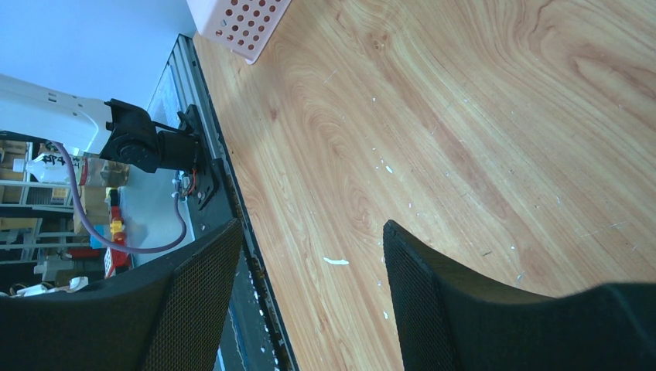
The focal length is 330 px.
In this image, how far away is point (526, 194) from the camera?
0.704ft

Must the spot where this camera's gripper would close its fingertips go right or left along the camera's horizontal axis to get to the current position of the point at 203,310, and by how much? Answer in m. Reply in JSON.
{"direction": "left", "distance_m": 0.032}

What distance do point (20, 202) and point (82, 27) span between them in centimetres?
439.6

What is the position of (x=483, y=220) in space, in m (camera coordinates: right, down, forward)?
(0.111, 0.026, 0.233)

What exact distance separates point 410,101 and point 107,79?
2.392 feet

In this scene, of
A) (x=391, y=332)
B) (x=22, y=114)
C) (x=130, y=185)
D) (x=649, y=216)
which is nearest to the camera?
(x=649, y=216)

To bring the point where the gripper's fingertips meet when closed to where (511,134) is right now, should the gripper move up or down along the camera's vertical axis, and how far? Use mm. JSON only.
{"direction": "up", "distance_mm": 53}

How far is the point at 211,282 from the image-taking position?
10.9 centimetres

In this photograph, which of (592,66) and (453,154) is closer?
(592,66)

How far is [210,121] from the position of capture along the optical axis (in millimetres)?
564

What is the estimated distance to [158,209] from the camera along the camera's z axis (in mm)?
702

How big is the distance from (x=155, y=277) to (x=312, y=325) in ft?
0.963

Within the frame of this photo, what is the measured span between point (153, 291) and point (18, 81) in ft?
1.552

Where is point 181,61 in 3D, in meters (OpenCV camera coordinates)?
(-0.300, -0.255, 0.691)

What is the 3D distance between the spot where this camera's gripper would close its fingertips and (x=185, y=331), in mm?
71

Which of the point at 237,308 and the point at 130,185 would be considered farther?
the point at 130,185

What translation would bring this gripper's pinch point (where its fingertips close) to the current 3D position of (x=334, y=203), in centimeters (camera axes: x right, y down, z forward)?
(1.6, 0.1, 18.8)

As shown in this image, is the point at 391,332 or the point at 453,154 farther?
the point at 391,332

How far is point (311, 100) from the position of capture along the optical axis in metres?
0.379

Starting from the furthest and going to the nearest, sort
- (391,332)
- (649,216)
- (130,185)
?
1. (130,185)
2. (391,332)
3. (649,216)

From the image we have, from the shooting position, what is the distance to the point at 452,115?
0.256 m

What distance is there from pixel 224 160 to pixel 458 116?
369 millimetres

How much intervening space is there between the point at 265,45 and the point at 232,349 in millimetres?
416

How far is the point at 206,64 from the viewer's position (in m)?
0.599

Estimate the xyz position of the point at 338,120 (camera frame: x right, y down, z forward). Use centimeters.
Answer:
(1.4, -6.6, 34.4)

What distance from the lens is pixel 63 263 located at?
4074 millimetres

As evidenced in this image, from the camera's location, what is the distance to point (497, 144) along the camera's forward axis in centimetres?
23.0
